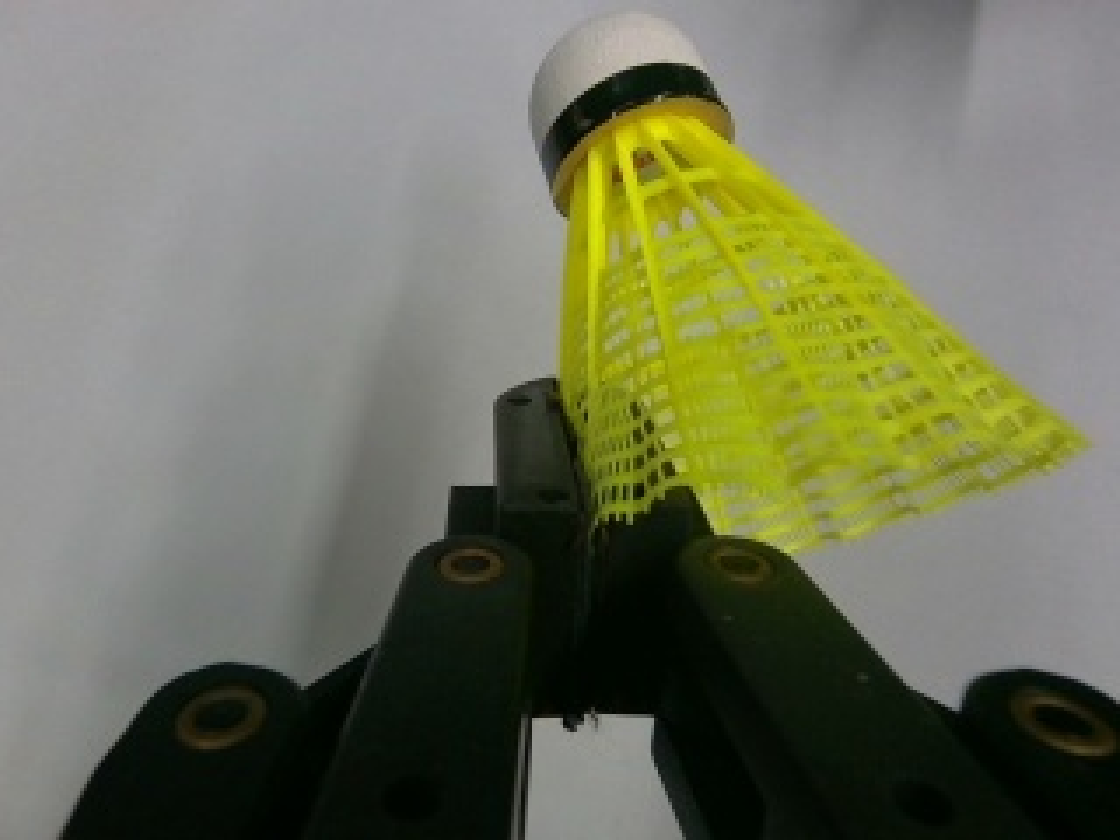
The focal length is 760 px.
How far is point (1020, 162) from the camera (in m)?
0.25
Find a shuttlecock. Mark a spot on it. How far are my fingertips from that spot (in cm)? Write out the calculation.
Where the fingertips would meet: pixel (554, 470), depth ≈ 11.4 cm
Shuttlecock: pixel (775, 390), depth ≈ 8.8 cm
Ahead = object depth − fingertip depth = 8.8 − 11.4 = -2.6 cm
Right of the fingertips ≈ 2.4 cm
Down from the fingertips ≈ -1.1 cm
Total distance = √(ahead² + right² + down²) = √((-2.6)² + 2.4² + (-1.1)²) = 3.7 cm
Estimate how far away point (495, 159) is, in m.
0.25
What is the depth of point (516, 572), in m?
0.07
